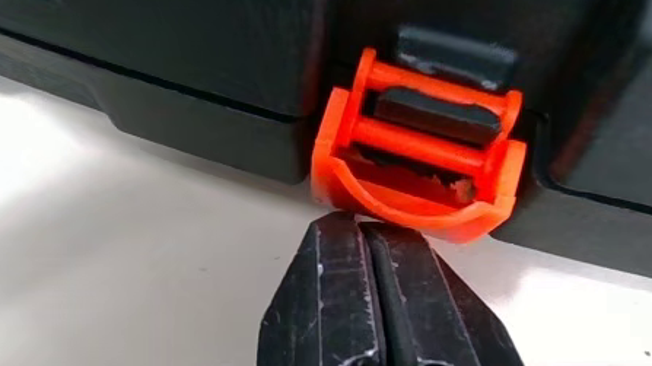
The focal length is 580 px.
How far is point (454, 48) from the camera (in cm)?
7.4
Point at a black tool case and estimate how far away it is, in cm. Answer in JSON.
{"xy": [199, 5], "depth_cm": 7.1}
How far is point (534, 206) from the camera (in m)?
0.083
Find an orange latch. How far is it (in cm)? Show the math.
Pixel: (403, 175)
Edge pixels: (323, 120), (520, 176)
Size in the image = √((520 - 323)² + (176 - 120)²) = 205 px
Physical size ≈ 2.8 cm
Distance = focal length · physical size / size in the image = 580 · 2.8 / 205 = 7.9 cm
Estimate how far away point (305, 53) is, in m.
0.073
